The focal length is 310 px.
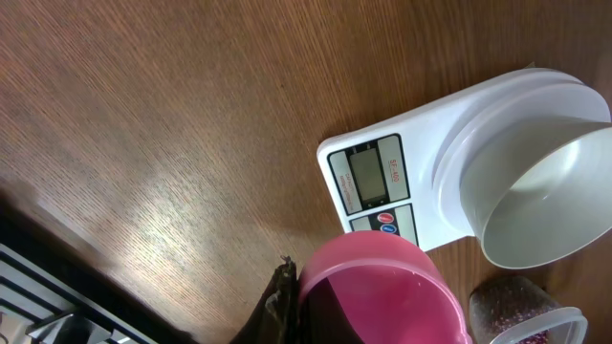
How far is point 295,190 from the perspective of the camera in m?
0.26

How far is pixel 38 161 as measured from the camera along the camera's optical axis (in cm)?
20.9

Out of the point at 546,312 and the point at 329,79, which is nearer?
the point at 329,79

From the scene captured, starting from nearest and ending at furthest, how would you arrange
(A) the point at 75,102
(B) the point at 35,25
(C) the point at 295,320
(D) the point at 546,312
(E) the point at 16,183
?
(C) the point at 295,320
(B) the point at 35,25
(A) the point at 75,102
(E) the point at 16,183
(D) the point at 546,312

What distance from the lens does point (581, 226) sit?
238 mm

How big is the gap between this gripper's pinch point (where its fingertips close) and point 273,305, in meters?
0.03

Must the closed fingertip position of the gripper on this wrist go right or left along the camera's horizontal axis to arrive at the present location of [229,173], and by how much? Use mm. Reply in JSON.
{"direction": "left", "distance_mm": 59}

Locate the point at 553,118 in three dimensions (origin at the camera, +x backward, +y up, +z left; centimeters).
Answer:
(-21.0, 3.7, -16.9)

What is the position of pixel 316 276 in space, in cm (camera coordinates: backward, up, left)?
(-7.9, -2.6, -0.3)

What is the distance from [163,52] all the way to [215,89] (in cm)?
3.7

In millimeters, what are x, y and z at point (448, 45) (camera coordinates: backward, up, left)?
(-218, 90, -101)

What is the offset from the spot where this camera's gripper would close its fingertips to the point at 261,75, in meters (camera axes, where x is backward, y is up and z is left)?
(-0.110, 0.098, 0.029)

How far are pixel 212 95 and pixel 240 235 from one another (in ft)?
0.43

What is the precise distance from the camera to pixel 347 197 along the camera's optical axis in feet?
0.84

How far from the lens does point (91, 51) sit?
0.588ft

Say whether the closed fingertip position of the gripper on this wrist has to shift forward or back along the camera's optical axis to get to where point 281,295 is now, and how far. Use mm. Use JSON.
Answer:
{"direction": "back", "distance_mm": 24}

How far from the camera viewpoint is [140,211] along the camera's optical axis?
0.25m

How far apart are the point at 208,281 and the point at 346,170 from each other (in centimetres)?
18.0

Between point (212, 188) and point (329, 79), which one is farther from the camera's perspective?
point (212, 188)

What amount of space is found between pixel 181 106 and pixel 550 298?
0.45 m

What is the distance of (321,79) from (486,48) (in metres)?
0.12

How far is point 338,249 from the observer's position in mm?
87

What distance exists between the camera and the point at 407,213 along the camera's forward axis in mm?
273

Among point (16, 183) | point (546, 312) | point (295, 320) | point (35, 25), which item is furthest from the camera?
point (546, 312)

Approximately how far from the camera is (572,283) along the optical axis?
1.500 feet

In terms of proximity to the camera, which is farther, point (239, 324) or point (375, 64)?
point (239, 324)

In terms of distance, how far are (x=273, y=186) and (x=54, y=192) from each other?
16.1 centimetres
